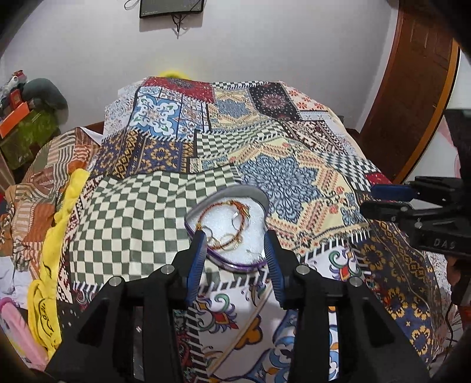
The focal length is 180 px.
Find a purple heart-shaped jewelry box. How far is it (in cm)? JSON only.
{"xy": [235, 267], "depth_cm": 16.6}
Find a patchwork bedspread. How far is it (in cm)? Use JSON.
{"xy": [283, 177], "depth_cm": 27.4}
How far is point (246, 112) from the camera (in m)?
0.546
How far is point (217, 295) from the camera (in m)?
0.168
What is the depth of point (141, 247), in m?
0.185
